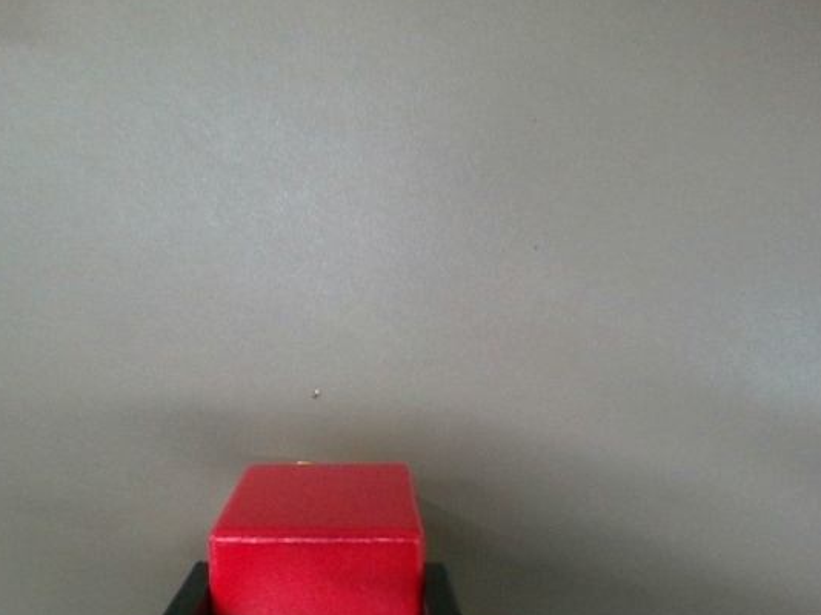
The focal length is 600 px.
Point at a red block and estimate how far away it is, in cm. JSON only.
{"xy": [315, 546], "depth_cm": 13.3}
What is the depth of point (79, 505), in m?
0.270
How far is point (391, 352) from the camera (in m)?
0.263
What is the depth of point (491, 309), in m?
0.262
